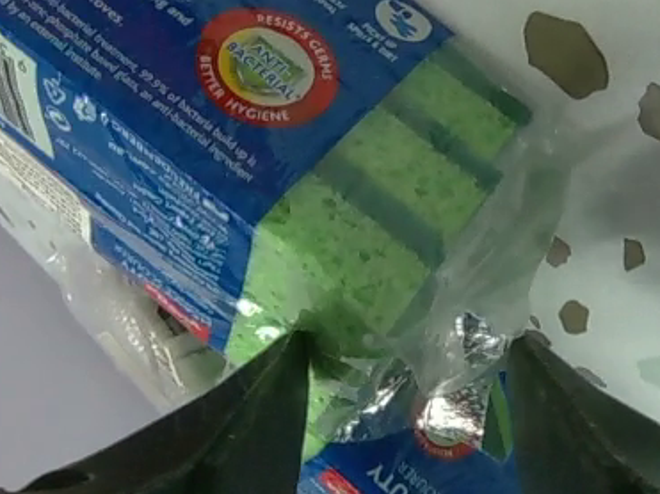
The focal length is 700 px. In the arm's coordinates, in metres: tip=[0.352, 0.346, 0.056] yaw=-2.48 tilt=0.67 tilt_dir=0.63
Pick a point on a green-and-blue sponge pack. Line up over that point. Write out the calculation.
Green-and-blue sponge pack: pixel (280, 139)
Where the gripper would land: (407, 350)
Error right in the picture: about -0.025 m
Error up in the picture: about 0.048 m
Picture right, in the arm's axes = (cos(yaw), sin(yaw)) = (cos(-2.48), sin(-2.48)) = (-0.789, -0.614)
Picture up, in the arm's axes = (-sin(yaw), cos(yaw)) = (0.614, -0.789)
Move = error right * picture right + error up * picture up = -0.025 * (-0.789, -0.614) + 0.048 * (0.614, -0.789) = (0.049, -0.023) m
New position = tip + move = (0.352, 0.346) + (0.049, -0.023) = (0.401, 0.323) m
Distance to move = sqrt(0.049^2 + (-0.023)^2) = 0.054 m
Lined up to begin with (within 0.02 m)? 0.054 >= 0.02, so no
